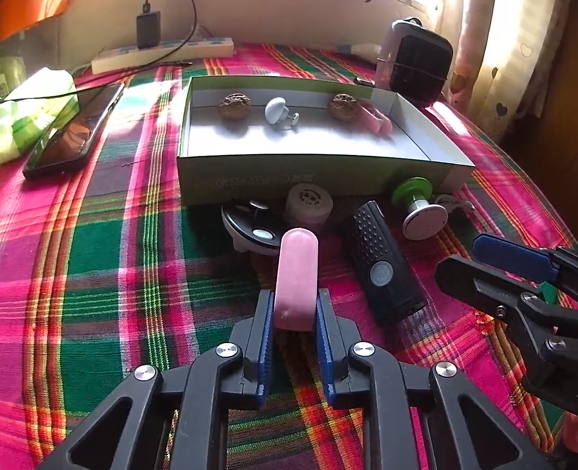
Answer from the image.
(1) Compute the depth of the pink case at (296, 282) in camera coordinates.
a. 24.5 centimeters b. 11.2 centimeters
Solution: b
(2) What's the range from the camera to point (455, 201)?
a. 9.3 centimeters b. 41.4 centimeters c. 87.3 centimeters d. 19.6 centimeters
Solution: d
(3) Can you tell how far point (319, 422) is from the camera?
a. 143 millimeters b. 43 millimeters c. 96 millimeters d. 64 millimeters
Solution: c
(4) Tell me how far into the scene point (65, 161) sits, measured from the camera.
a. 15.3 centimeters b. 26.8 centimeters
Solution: a
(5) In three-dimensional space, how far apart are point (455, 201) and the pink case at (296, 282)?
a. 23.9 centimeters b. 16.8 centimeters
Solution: b
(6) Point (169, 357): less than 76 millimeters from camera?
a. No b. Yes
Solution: a
